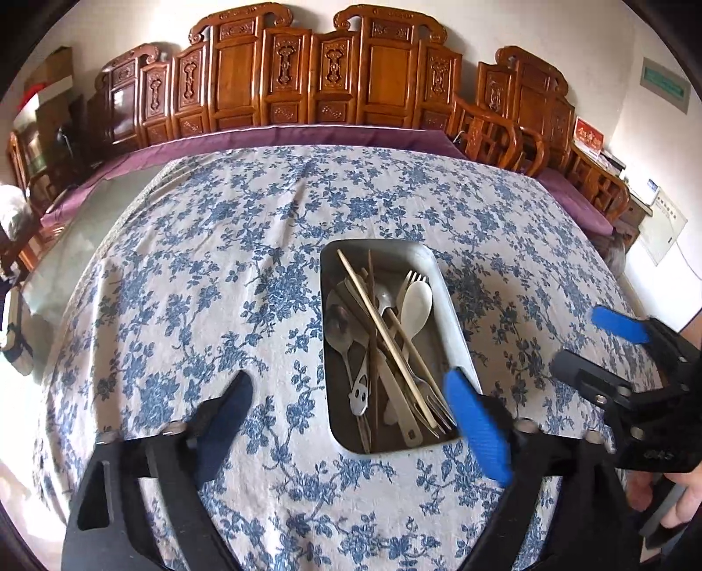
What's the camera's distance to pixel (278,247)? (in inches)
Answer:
The depth is 13.3 inches.
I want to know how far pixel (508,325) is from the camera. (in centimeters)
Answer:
Its depth is about 29.2 centimeters.
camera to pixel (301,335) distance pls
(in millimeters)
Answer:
Looks like 267 millimeters.
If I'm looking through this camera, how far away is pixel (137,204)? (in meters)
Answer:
Approximately 0.402 meters.
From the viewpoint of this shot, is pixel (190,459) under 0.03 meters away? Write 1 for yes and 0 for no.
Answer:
0
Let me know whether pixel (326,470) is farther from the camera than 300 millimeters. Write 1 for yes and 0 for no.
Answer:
0
